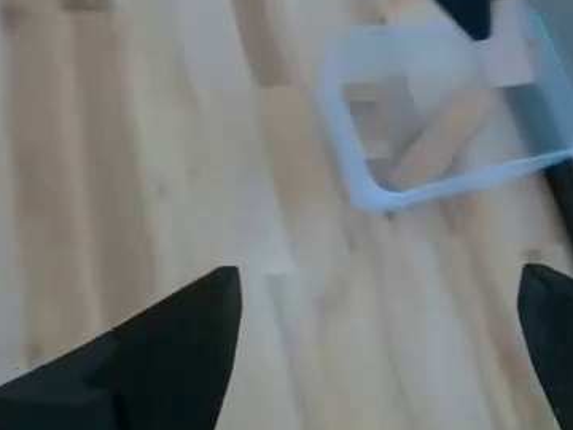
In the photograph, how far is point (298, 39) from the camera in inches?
17.29

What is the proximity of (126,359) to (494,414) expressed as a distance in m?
0.362

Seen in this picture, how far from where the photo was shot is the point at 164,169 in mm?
384

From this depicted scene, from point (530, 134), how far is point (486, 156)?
0.134ft

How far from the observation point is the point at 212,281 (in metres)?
0.097

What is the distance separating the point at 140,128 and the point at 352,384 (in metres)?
0.243

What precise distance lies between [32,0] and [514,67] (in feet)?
1.209

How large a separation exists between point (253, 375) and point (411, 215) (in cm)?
16.9

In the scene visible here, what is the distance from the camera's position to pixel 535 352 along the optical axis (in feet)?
0.309

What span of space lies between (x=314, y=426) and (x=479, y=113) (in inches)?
11.50

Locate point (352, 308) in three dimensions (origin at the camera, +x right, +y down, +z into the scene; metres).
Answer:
(0.049, 0.067, 0.371)

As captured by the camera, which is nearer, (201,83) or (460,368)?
(460,368)

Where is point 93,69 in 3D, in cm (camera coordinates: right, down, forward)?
(-14.8, -11.3, 40.2)

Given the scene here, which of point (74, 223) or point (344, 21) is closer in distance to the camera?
point (74, 223)

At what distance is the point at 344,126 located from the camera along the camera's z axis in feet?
1.177

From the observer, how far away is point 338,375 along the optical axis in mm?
356

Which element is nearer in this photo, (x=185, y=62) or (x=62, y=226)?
(x=62, y=226)

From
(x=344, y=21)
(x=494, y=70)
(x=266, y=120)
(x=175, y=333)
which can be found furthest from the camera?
(x=344, y=21)

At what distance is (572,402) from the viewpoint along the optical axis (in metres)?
0.083

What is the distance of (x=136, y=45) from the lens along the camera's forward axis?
0.414 m

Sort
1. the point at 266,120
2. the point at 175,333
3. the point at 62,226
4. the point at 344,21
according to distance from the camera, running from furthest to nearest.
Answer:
the point at 344,21 → the point at 266,120 → the point at 62,226 → the point at 175,333

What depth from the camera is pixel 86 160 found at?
37.9 cm

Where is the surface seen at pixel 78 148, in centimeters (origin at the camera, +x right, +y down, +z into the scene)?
(-14.9, -4.8, 38.0)
